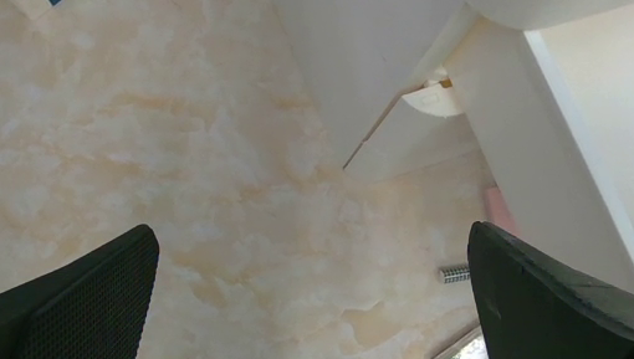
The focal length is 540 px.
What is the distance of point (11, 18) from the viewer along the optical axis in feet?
1.269

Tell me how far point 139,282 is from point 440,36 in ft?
0.447

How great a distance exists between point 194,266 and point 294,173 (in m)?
0.095

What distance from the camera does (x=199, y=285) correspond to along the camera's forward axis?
0.364 meters

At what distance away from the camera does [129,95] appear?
1.266 feet

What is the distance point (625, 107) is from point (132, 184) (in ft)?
0.987

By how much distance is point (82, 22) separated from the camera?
39.3cm

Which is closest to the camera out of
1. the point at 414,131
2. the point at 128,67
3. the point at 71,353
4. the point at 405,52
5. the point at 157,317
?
the point at 71,353

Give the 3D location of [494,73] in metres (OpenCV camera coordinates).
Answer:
(0.066, -0.039, 0.199)

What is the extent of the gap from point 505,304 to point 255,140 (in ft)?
0.947

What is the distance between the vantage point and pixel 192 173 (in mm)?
380

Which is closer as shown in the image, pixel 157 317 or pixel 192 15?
pixel 157 317

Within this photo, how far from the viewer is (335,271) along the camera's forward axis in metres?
0.378

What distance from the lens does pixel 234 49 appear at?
40.3 cm

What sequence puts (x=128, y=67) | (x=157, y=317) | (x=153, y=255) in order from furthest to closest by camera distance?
(x=128, y=67), (x=157, y=317), (x=153, y=255)

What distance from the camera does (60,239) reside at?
35.9cm

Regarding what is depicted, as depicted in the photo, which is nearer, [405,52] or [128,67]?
[405,52]

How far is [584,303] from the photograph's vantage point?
89 millimetres

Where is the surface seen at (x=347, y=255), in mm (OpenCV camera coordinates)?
(21, 53, 381)

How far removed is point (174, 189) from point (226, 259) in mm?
61

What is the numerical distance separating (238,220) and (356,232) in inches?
3.31

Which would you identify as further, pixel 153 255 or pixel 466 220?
pixel 466 220

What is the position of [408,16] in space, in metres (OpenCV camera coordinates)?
(0.037, -0.066, 0.215)
